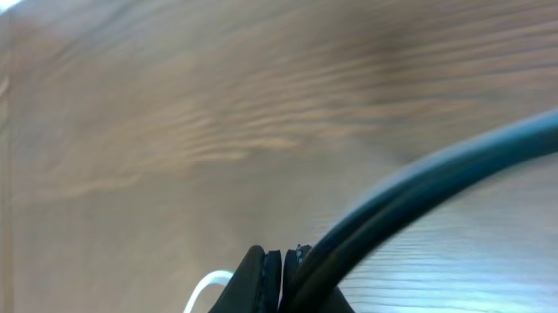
Q: The spot at column 164, row 203 or the spot at column 454, row 259, farther from camera? Answer in a sentence.
A: That's the spot at column 164, row 203.
Q: The spot at column 231, row 271 — depth in inches? Tell me briefly.
A: Somewhere near 13.8 inches.
Q: 5 inches — is the spot at column 274, row 153 closer than that to the camera?
A: no
Q: What's the 3D distance the spot at column 55, row 195 to the spot at column 231, row 271 in inches? Tell me briefly.
A: Approximately 12.3 inches.
Q: Is the camera more than 9.8 inches away from the spot at column 55, row 195?
A: yes
Q: How far would I have to move to get from the spot at column 164, row 203 to the spot at column 447, row 67 in a straight line in inches? Tell me briefly.
A: Looks like 13.1 inches.
